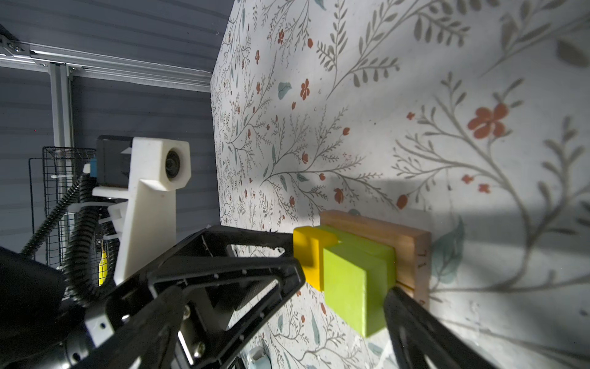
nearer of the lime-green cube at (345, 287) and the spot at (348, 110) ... the lime-green cube at (345, 287)
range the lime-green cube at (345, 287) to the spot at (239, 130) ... 35.2 cm
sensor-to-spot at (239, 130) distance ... 40.2 cm
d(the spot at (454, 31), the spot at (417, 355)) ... 12.9 cm
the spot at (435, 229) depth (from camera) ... 10.5 cm
